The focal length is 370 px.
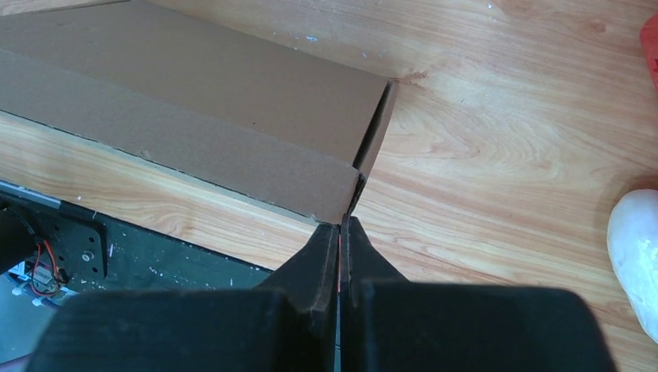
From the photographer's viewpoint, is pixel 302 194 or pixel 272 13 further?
pixel 272 13

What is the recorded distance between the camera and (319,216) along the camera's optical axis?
0.433 ft

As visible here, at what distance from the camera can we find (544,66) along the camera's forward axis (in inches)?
8.93

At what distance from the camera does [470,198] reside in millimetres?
277

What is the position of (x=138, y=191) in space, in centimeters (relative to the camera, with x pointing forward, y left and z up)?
(35.0, 17.8, -0.5)

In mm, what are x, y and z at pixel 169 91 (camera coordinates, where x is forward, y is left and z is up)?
(154, 66, 39)

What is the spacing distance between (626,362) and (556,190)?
0.589 feet

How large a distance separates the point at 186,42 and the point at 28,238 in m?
0.309

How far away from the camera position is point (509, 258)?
29.1 centimetres

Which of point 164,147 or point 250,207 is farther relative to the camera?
point 250,207

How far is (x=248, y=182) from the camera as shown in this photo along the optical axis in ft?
0.432

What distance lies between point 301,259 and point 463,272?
24.6 centimetres

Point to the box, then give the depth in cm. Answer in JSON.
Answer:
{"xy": [192, 104], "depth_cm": 14.9}

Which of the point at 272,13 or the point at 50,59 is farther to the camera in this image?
the point at 272,13

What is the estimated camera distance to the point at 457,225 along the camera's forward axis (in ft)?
0.950

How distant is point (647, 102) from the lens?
0.729ft

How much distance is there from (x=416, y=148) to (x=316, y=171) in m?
0.149

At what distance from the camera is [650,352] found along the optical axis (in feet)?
0.978
